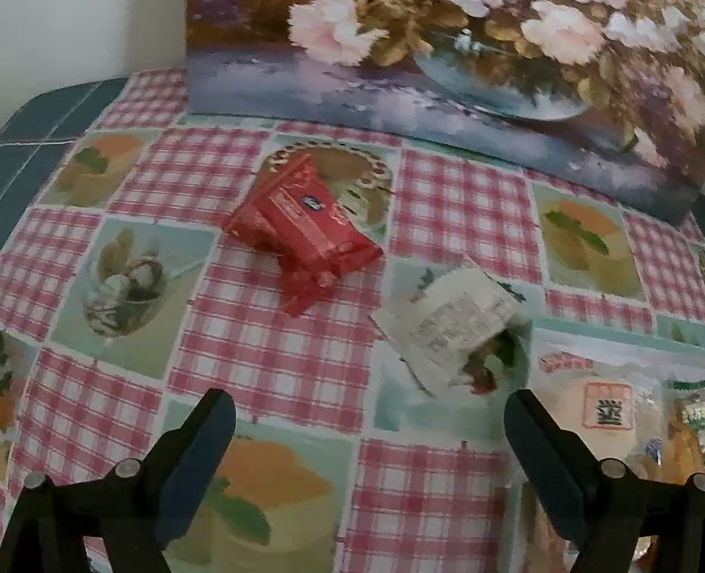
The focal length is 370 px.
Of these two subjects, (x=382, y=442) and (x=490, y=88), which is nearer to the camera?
(x=382, y=442)

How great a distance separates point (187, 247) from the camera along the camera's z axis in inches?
9.86

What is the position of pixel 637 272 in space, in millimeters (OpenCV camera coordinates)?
(269, -15, 268)

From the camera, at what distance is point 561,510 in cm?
6.4

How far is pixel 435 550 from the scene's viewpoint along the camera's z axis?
0.528 feet

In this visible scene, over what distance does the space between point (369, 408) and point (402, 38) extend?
29.3 centimetres

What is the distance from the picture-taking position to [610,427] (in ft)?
0.437

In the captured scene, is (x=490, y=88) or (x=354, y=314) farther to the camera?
(x=490, y=88)

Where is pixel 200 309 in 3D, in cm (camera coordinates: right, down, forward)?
(-10.1, 1.5, 22.7)

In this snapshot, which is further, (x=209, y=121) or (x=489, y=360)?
(x=209, y=121)

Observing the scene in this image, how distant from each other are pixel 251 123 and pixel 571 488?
14.62 inches

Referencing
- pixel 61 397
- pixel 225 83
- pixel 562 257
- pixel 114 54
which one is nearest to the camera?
pixel 61 397

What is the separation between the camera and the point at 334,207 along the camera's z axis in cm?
21.2

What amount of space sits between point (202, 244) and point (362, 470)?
19.0cm

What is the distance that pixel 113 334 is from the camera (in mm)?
212

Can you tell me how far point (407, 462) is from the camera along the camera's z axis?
0.614 ft

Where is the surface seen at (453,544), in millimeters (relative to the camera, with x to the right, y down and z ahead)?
(56, 146, 163)

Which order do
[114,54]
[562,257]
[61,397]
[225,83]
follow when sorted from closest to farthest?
[61,397]
[562,257]
[225,83]
[114,54]

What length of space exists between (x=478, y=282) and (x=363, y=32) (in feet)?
0.766

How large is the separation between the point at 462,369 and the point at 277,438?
0.120 m

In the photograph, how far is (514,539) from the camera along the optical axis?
0.141m

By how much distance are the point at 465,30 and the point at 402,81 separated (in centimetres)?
7.6

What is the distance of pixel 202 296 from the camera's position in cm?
23.2
